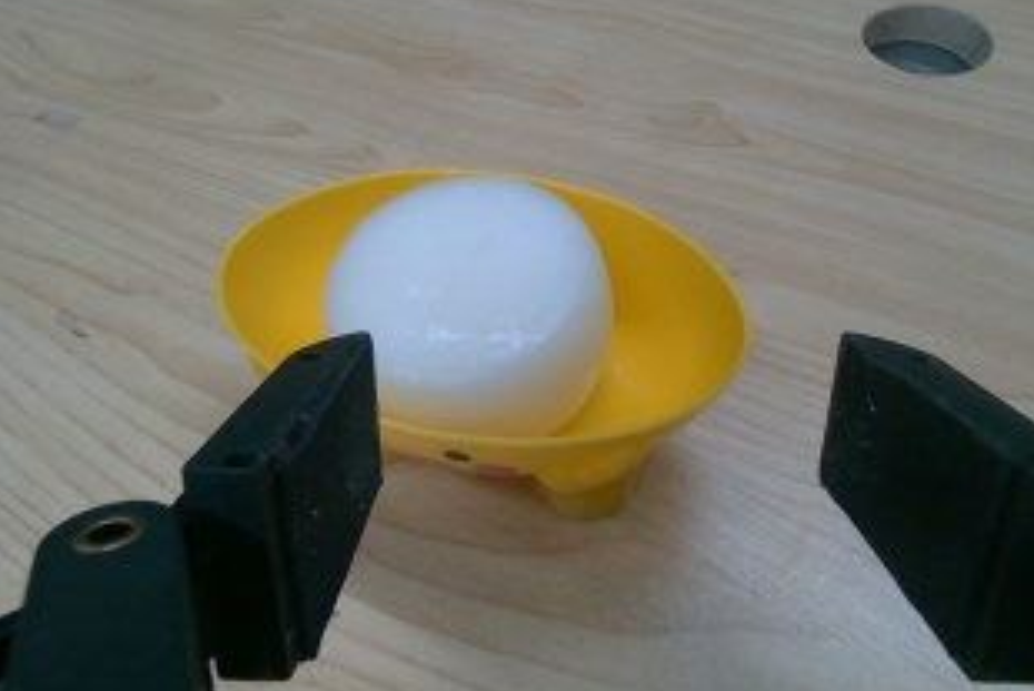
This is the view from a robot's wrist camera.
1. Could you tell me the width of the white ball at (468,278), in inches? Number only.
2.5
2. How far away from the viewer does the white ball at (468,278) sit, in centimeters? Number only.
15.9
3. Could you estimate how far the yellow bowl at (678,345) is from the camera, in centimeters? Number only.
17.4
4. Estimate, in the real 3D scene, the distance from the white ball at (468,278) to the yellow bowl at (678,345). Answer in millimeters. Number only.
53
